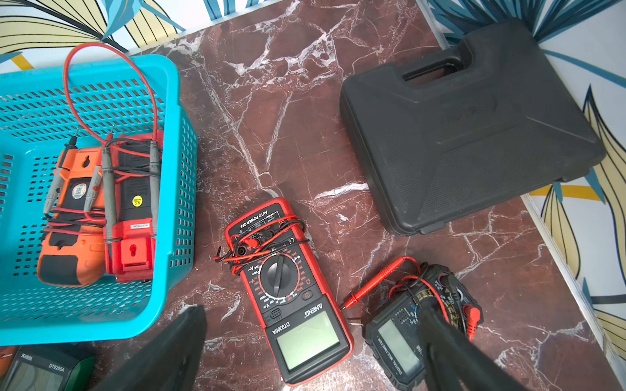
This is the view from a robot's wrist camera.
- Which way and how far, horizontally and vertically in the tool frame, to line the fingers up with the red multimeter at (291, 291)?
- Left 20 mm and down 119 mm.
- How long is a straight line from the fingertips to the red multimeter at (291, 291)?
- Roughly 167 mm.
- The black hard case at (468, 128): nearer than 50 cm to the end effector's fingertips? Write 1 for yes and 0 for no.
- 1
